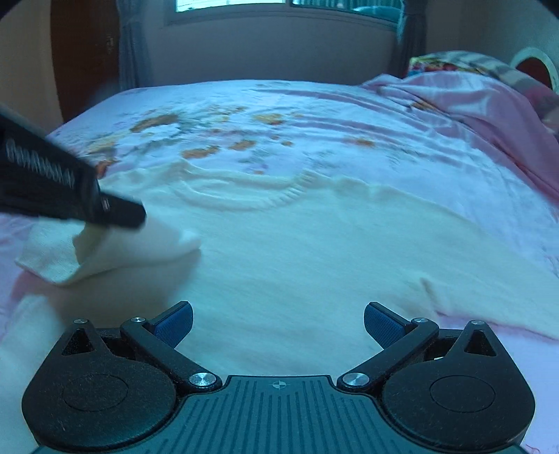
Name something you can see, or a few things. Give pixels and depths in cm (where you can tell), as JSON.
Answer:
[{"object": "cream knit sweater", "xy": [297, 251], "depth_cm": 22.1}, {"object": "colourful pillow", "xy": [440, 60], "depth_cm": 65.5}, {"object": "crumpled pink blanket", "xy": [471, 97], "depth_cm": 47.4}, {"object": "floral sheet", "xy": [244, 118], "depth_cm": 49.2}, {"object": "window", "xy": [279, 7]}]

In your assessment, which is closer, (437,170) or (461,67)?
(437,170)

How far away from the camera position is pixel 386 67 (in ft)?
4.480

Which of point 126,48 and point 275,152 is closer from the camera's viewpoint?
point 275,152

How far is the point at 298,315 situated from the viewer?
176mm

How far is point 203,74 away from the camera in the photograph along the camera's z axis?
1481 mm

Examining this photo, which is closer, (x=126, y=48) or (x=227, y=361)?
(x=227, y=361)

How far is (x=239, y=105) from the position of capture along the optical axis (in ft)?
1.877

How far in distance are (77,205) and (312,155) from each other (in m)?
0.331

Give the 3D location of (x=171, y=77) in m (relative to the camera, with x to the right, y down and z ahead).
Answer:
(-0.753, -1.171, 1.483)

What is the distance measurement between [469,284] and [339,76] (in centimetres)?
170.4

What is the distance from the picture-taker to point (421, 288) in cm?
19.1

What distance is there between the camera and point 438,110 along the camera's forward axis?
57.5 cm

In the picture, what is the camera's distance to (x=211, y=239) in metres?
0.228

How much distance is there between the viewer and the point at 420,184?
313 millimetres

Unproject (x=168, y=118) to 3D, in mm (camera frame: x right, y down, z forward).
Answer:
(-253, -285, 522)

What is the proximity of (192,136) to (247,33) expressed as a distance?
1.469 metres

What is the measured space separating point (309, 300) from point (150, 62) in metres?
2.045
